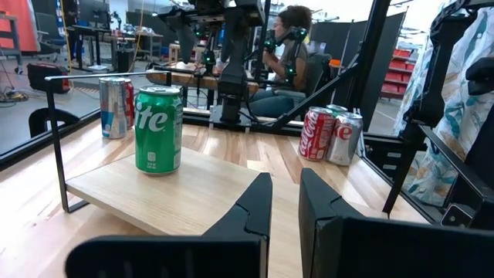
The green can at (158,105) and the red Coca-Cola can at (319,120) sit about 382 mm from each other.
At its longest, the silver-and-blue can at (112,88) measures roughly 140 mm.
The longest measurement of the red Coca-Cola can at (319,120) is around 130 mm.
